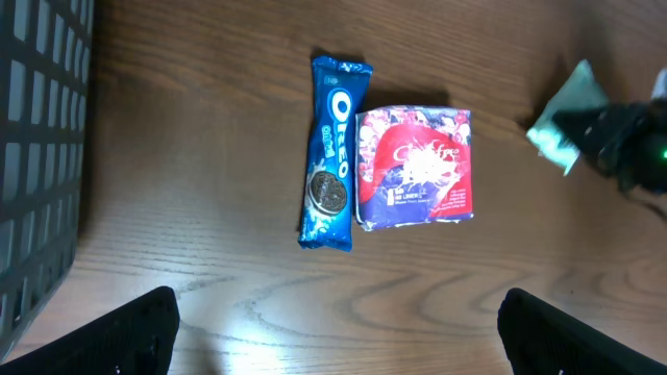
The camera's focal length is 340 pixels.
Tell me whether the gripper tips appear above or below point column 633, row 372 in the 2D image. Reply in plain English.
The gripper tips appear above point column 633, row 372 in the 2D image.

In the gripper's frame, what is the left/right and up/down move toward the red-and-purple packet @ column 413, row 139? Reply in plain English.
Aligning the claw with the red-and-purple packet @ column 413, row 139 in gripper coordinates takes 7.7 centimeters right and 3.2 centimeters down.

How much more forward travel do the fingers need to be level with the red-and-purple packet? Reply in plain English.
The along-axis distance from the fingertips to the red-and-purple packet works out to 25.4 centimeters.

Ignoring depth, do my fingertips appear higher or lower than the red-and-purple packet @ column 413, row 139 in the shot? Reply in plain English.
The fingertips are lower in the shot.

